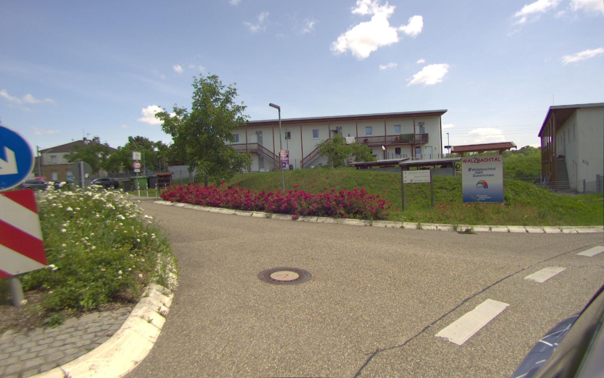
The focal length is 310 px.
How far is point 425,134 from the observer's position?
40.1 m

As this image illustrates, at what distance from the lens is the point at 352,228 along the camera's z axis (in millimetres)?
9435

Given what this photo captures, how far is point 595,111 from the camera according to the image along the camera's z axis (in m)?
23.1

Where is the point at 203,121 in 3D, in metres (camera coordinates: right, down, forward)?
(-5.69, -3.71, 18.79)

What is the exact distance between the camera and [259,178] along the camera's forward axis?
19.4 m

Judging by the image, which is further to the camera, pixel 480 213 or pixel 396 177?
pixel 396 177

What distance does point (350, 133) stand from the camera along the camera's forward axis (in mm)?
41323

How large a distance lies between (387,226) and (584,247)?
15.5 ft

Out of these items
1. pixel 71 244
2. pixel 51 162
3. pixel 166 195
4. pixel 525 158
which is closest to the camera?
pixel 71 244

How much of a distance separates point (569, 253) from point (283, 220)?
7837 millimetres

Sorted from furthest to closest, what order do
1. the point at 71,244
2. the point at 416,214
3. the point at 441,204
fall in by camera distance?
the point at 441,204
the point at 416,214
the point at 71,244

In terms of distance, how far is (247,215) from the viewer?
41.2ft

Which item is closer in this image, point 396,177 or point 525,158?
point 396,177

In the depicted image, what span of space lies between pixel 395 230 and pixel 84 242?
7.76 m

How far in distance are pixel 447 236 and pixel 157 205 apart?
45.6 feet

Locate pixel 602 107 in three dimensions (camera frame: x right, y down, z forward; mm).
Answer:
(22282, -5483, 22848)

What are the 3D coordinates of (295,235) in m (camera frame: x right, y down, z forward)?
(-0.08, 1.27, 8.21)

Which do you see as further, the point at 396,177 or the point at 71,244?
the point at 396,177

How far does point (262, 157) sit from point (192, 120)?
21025 millimetres

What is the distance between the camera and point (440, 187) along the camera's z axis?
14.2 m

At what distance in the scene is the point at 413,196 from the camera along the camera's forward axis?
13.8m

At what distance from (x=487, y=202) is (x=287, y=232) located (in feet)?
23.8

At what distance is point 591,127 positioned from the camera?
23.2m
